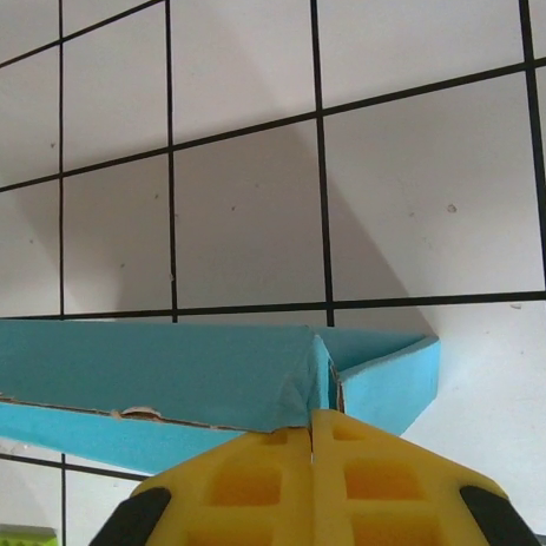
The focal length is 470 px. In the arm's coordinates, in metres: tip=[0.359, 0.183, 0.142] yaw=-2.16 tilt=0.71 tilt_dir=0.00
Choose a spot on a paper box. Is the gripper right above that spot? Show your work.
Paper box: pixel (140, 398)
Going straight down, the gripper lands at: (426, 374)
Gap right in the image ≈ -0.041 m
Gap up in the image ≈ 0.006 m (measured in the arm's xy plane; from this camera angle, the point appears below the landing spot)
Image right, in the arm's axes = (cos(yaw), sin(yaw)) = (cos(-2.16), sin(-2.16)) = (-0.556, -0.831)
Image up, in the arm's axes = (-sin(yaw), cos(yaw)) = (0.831, -0.556)
Move = gap right × image right + gap up × image up = -0.041 × (-0.556, -0.831) + 0.006 × (0.831, -0.556) = (0.028, 0.031) m
New position = tip + move = (0.359, 0.183) + (0.028, 0.031) = (0.387, 0.214) m
Distance to move = √(0.028² + 0.031²) = 0.042 m
Lined up (within 0.02 m)? 0.042 ≥ 0.02, so no
